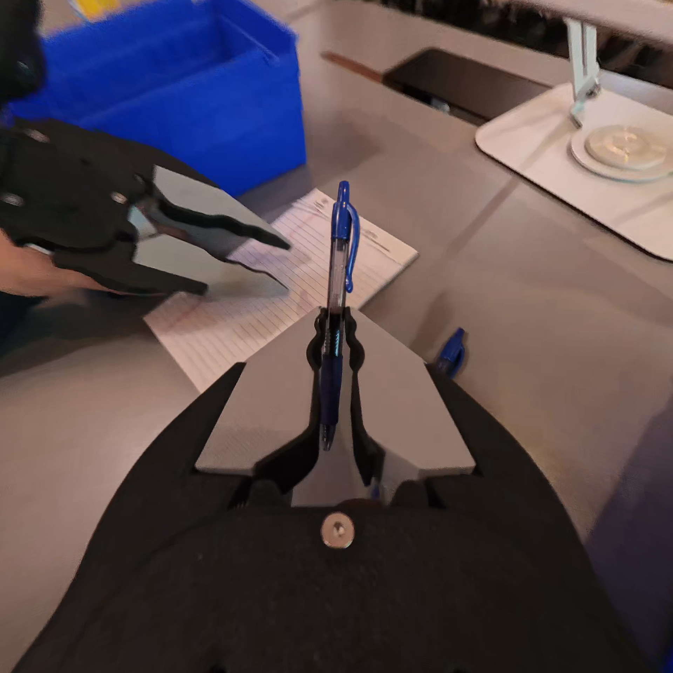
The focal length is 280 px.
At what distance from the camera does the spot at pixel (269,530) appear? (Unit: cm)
About 5.0 cm.
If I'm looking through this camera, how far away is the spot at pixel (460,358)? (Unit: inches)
About 7.7 in.
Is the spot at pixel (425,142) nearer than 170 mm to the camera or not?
Nope.
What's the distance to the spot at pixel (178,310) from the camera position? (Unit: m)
About 0.246 m.
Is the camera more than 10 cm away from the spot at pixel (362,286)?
Yep.
